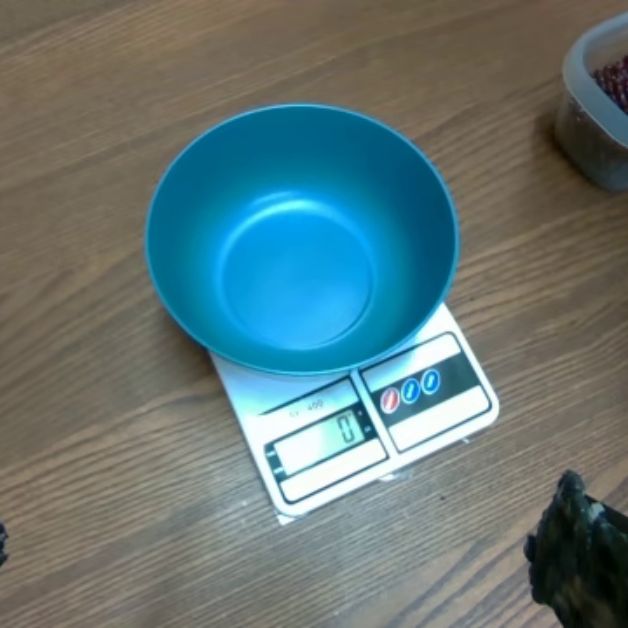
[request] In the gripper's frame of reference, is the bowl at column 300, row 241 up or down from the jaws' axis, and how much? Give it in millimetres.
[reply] down 48 millimetres
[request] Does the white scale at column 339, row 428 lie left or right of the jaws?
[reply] right
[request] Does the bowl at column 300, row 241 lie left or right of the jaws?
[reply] right
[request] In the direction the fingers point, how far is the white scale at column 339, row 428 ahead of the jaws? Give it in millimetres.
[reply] 208 millimetres
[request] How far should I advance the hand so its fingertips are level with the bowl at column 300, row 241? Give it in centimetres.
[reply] 28.4 centimetres
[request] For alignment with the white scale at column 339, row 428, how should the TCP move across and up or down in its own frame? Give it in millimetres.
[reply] right 38 millimetres / down 140 millimetres
